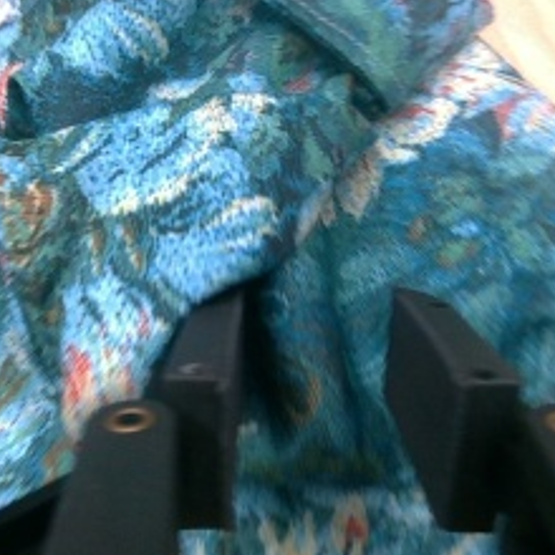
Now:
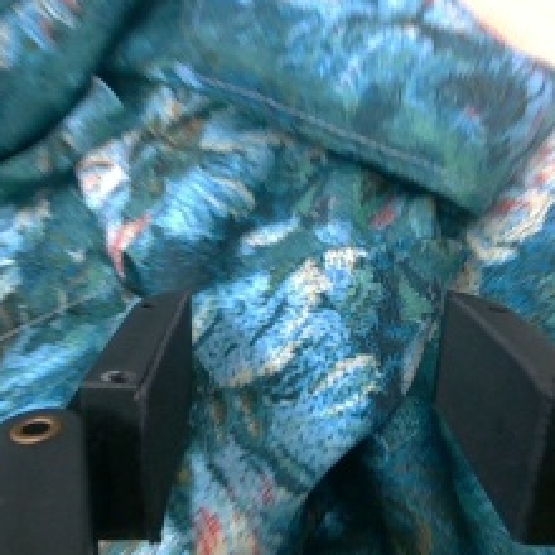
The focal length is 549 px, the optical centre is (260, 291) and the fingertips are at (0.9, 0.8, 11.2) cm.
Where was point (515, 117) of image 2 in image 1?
[437, 17]
